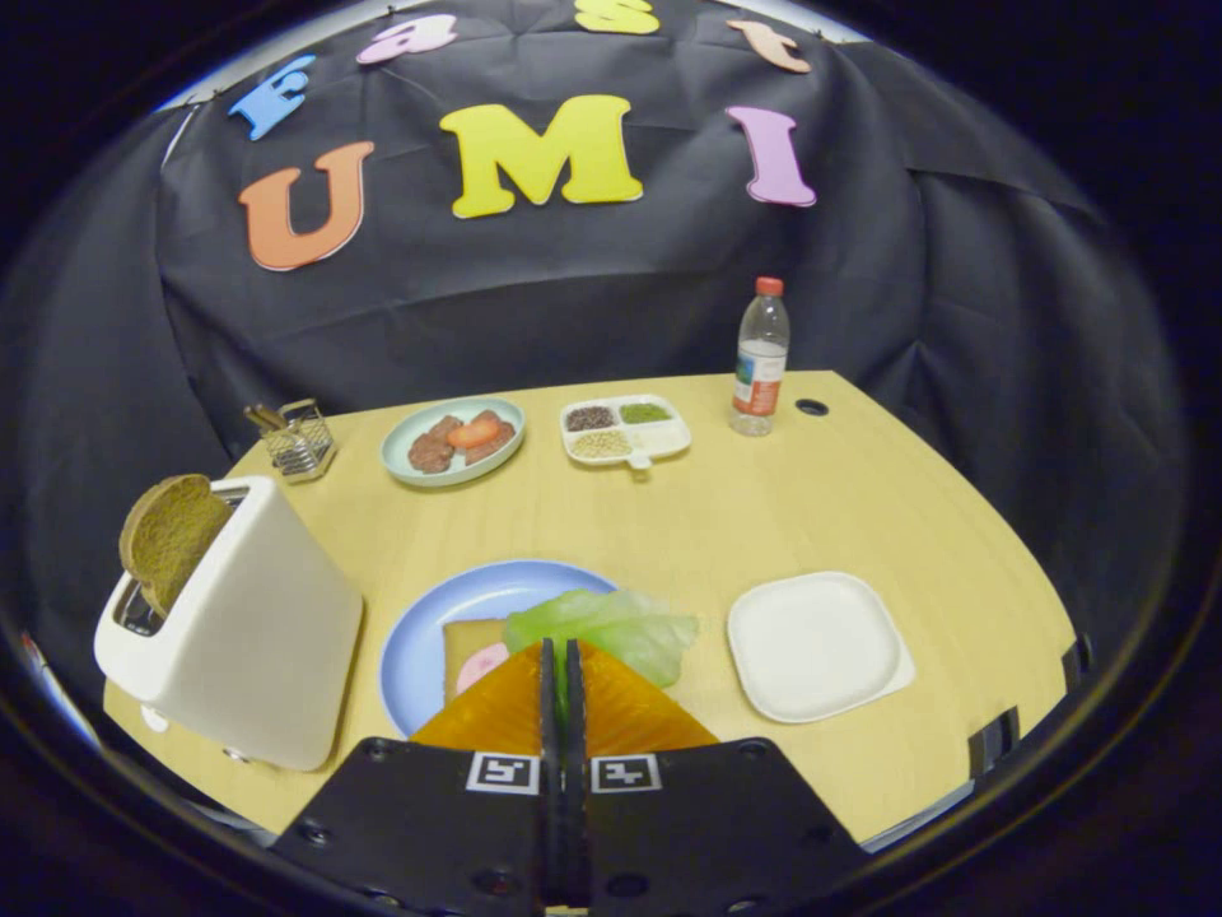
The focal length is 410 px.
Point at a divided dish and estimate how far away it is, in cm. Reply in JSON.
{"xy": [626, 431], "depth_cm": 53.8}
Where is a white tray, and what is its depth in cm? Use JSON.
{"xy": [815, 645], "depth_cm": 25.1}
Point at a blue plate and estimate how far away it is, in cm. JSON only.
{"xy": [427, 623], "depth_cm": 29.5}
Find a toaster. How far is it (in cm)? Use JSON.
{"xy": [253, 631], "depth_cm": 16.6}
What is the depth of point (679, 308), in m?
0.761
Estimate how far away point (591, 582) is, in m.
0.311
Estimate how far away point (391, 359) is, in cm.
74.8
